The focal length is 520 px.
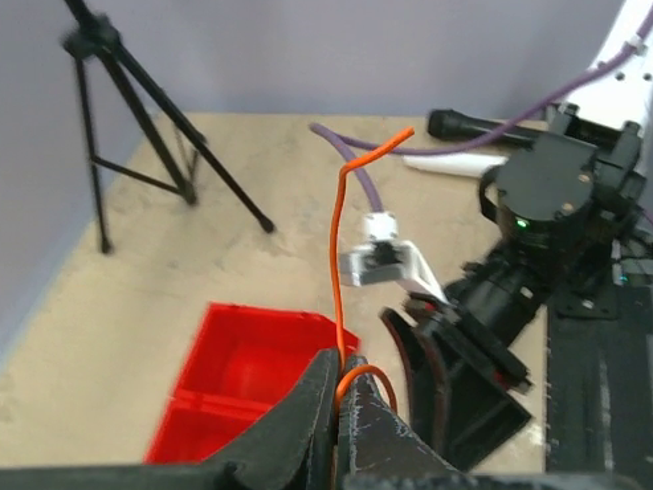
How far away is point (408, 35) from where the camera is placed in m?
0.788

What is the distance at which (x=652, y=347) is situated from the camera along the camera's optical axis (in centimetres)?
54.8

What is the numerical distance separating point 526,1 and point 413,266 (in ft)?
1.784

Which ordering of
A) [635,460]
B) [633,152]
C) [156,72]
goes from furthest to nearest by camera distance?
1. [156,72]
2. [635,460]
3. [633,152]

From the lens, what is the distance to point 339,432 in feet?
0.292

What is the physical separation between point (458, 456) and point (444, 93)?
2.134 ft

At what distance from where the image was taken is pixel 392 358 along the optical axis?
2.015 feet

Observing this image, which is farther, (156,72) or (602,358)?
(156,72)

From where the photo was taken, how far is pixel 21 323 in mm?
763

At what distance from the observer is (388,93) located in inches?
34.37

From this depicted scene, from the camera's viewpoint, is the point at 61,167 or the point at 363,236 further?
the point at 61,167

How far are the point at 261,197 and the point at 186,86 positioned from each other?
31.2 cm

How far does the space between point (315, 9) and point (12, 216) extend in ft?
1.750

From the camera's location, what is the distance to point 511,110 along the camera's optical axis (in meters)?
0.831

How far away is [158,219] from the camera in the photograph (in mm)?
842

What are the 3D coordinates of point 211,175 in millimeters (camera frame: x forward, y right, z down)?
(881, -189, -114)

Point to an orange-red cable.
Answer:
[334, 249]

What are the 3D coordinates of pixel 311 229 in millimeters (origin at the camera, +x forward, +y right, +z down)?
(766, -20, -21)
